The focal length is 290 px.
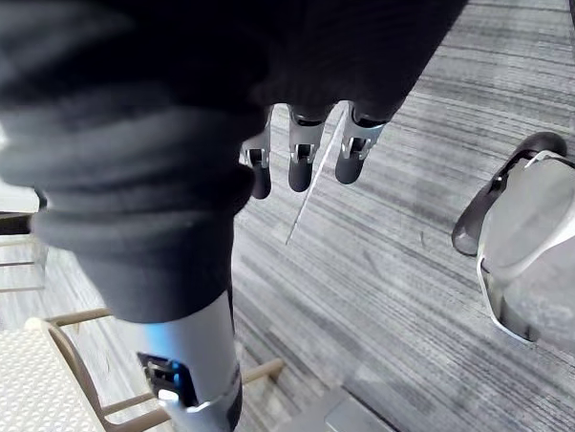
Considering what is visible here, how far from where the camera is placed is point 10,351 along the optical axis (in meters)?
0.425

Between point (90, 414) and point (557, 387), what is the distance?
0.632 meters

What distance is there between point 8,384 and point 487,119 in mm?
776

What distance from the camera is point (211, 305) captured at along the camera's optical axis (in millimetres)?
65

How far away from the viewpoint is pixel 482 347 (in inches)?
17.26

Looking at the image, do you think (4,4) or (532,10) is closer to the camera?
(4,4)

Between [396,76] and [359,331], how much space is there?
22.20 inches

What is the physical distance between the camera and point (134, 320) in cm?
5.9

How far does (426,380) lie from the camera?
48.4 centimetres

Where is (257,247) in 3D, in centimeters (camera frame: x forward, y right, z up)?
(74.7, -7.9, -8.1)

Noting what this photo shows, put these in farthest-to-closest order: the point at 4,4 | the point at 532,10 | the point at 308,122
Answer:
1. the point at 532,10
2. the point at 308,122
3. the point at 4,4

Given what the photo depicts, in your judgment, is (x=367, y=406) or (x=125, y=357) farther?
(x=125, y=357)

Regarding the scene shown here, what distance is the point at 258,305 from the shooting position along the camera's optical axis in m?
0.739

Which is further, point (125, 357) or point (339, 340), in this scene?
point (125, 357)

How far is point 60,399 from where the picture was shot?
0.368m

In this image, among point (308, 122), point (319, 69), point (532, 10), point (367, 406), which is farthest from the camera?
point (367, 406)

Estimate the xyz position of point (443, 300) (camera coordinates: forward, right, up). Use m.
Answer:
(0.474, 0.257, -0.140)

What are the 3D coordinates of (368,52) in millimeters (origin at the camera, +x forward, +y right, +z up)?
(65, 18, 36)

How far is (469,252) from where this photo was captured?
448 mm

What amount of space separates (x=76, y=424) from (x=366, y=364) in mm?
464

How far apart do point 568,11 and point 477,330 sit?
469 mm

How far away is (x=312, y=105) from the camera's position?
9.2cm

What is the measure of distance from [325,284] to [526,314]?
46.6cm
